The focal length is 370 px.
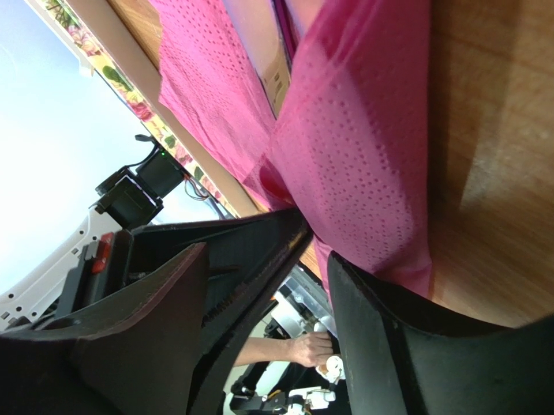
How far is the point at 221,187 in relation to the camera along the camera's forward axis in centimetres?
29.1

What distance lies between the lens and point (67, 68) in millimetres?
728

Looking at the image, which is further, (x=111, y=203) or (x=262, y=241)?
(x=111, y=203)

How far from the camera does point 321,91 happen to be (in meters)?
0.064

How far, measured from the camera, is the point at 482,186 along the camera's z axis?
6.2 cm

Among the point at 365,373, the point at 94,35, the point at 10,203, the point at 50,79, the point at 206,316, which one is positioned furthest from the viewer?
the point at 10,203

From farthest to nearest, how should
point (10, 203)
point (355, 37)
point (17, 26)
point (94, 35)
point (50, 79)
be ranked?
point (10, 203), point (50, 79), point (17, 26), point (94, 35), point (355, 37)

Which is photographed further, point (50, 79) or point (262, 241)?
point (50, 79)

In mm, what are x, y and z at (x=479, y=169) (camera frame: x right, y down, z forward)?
(32, -6, 60)

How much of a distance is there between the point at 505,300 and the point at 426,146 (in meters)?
0.047

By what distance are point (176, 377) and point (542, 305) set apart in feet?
0.282

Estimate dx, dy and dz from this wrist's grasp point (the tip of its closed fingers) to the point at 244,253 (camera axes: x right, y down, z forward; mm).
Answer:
(-11, 3, 10)

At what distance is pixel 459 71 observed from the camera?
0.048 meters

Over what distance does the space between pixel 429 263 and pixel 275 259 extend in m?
0.067

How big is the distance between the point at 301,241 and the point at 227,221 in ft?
0.117

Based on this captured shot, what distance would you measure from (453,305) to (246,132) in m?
0.096

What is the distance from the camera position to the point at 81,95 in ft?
2.514

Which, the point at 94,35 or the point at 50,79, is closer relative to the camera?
the point at 94,35

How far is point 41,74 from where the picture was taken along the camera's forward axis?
706 mm

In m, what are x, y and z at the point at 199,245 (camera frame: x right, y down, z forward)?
(-0.029, 0.014, 0.140)

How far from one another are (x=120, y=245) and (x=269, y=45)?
0.123 meters

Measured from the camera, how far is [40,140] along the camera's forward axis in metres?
0.760

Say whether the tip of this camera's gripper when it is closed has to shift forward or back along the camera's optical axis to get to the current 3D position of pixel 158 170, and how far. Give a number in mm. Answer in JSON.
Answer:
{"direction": "forward", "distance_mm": 422}

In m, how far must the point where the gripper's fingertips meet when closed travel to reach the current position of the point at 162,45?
0.095

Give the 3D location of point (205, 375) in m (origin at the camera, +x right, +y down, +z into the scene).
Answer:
(-0.028, 0.067, 0.147)

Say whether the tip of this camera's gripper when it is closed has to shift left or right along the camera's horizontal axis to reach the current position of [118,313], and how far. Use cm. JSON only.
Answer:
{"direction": "left", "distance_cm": 3.1}

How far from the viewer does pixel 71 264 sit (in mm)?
489
